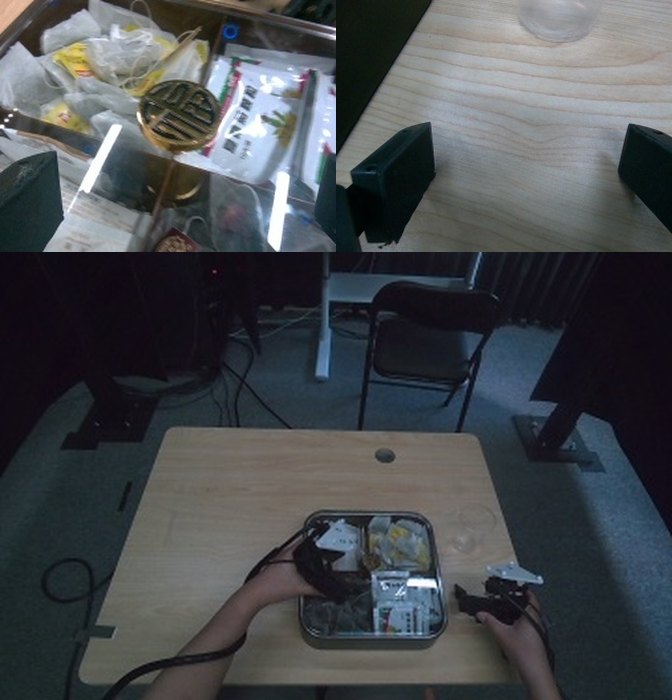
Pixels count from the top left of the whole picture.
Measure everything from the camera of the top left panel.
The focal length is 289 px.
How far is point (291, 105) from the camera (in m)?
0.175
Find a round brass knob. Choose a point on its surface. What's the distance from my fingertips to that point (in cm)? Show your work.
Where the fingertips would meet: pixel (186, 174), depth ≈ 11.4 cm
Round brass knob: pixel (179, 116), depth ≈ 11.1 cm
Ahead = object depth − fingertip depth = 11.1 − 11.4 = -0.3 cm
Right of the fingertips ≈ -0.3 cm
Down from the fingertips ≈ -2.3 cm
Straight-line distance = √(ahead² + right² + down²) = √((-0.3)² + (-0.3)² + (-2.3)²) = 2.3 cm
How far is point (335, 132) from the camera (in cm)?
15.4
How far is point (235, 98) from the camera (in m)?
0.163
